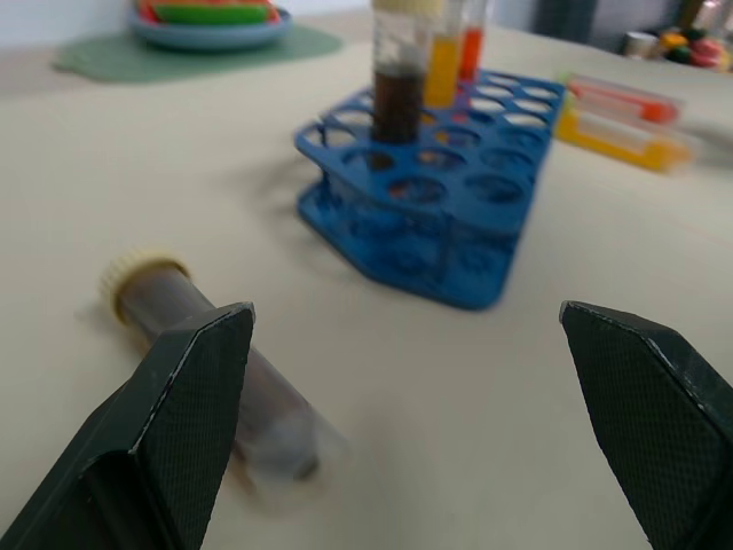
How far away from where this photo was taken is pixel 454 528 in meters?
0.136

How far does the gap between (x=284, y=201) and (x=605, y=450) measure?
0.770 feet

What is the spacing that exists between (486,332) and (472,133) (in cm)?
12.6

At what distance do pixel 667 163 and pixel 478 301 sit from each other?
24.1cm

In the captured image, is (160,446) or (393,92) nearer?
(160,446)

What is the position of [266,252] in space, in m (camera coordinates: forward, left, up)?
(0.244, 0.054, 0.013)

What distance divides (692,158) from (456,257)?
280mm

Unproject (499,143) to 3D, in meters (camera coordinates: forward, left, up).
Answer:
(0.254, -0.074, 0.075)

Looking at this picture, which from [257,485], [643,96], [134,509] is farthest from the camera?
[643,96]

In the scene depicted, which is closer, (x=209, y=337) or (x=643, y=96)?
(x=209, y=337)

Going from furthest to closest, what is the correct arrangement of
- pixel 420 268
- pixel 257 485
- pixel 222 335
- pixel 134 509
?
1. pixel 420 268
2. pixel 257 485
3. pixel 222 335
4. pixel 134 509

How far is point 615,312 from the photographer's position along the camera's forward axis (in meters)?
0.086

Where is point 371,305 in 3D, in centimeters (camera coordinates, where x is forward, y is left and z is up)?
(21.7, -0.2, -1.3)

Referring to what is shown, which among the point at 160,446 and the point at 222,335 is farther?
the point at 222,335

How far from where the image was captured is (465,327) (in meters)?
0.208

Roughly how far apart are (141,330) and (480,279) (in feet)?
0.506

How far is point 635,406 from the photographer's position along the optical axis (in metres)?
0.075

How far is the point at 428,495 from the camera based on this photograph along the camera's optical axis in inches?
5.66

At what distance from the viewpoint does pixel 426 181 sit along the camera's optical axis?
22.0 cm

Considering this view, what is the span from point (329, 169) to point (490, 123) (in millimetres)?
119

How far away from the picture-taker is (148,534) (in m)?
0.061

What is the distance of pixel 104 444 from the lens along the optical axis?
0.057m

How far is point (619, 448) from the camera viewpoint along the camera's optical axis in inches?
3.14
